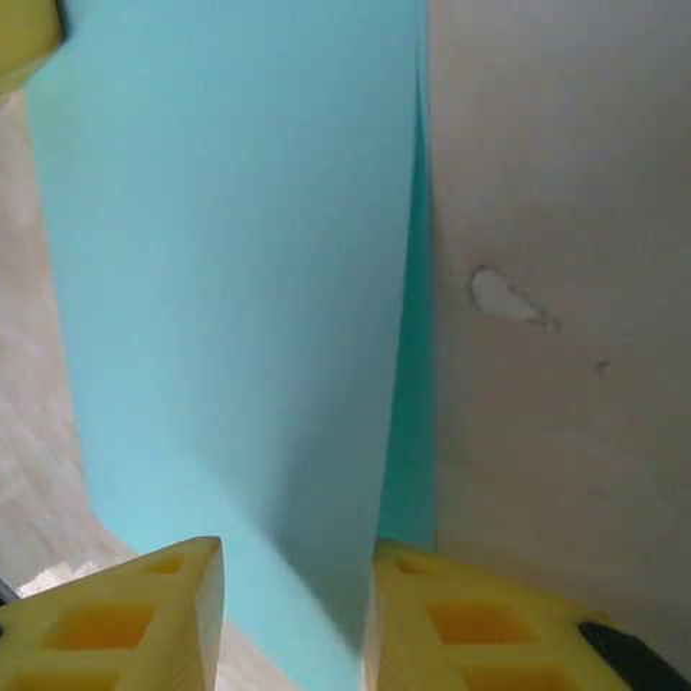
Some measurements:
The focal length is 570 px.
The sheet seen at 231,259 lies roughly 2.1 inches from the fingertips.
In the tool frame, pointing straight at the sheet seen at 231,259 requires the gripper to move up.
